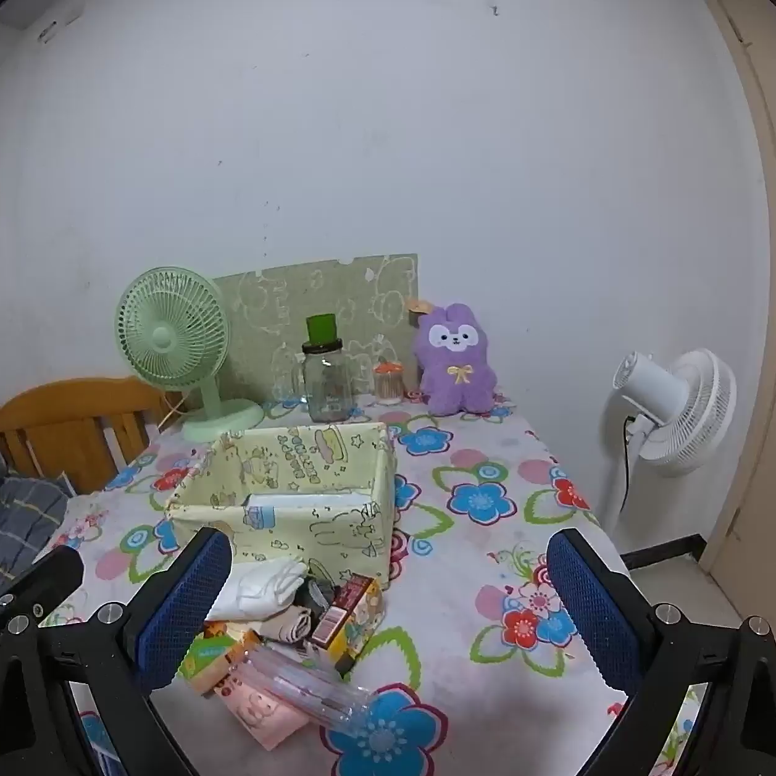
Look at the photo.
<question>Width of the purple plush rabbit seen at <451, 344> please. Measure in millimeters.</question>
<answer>118</answer>
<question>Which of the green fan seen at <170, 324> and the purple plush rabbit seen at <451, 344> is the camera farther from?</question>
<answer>purple plush rabbit</answer>
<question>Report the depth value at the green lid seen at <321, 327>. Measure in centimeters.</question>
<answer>61.5</answer>
